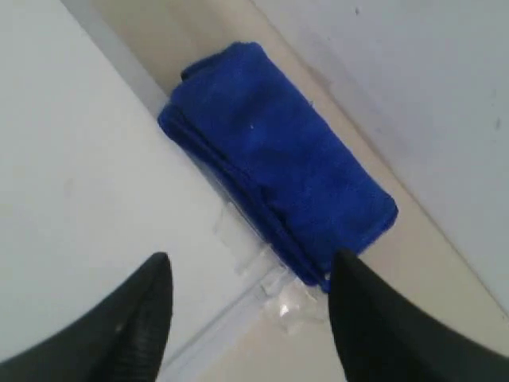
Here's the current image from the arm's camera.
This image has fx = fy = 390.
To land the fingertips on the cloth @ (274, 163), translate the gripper 1.3 centimetres right, 0.3 centimetres up and 10.2 centimetres forward.
